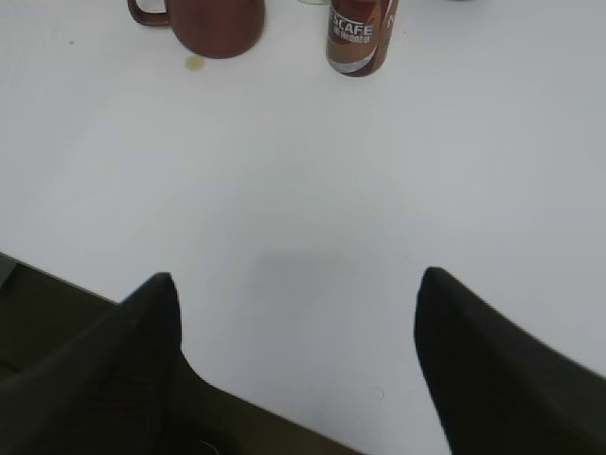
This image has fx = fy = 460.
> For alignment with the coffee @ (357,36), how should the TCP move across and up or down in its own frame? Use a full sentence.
The in-plane displacement from the gripper axis to the coffee @ (357,36) amounts to 5.4 cm right and 4.4 cm up.
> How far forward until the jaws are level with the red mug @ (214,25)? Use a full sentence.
The forward offset of the red mug @ (214,25) from the gripper's fingertips along the gripper's axis is 33.6 cm.
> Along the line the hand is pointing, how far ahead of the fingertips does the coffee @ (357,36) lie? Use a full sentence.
The approach depth from the fingertips to the coffee @ (357,36) is about 31.4 cm.
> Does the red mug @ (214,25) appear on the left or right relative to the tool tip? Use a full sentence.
Measured against the claw, the red mug @ (214,25) lies left.
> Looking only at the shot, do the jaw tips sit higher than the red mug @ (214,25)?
No.
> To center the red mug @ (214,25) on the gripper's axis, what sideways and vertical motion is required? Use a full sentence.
To center the red mug @ (214,25) on the tool axis, the gripper moves 6.8 cm left and 5.2 cm up.
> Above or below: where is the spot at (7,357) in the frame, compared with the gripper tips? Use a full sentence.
The spot at (7,357) appears below the gripper tips in the frame.
